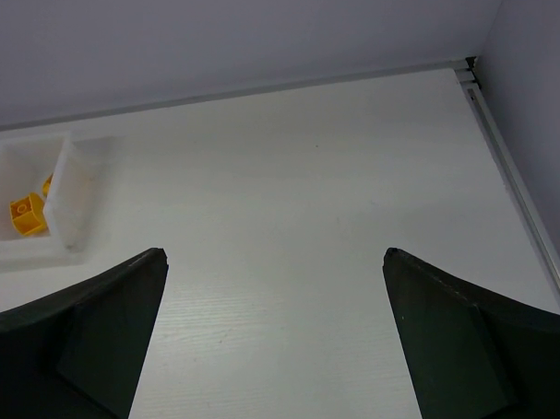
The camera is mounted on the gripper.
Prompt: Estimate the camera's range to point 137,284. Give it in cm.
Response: 12.1

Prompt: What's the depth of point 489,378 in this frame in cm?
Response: 7.7

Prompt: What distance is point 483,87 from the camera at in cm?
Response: 61.4

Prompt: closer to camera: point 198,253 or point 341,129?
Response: point 198,253

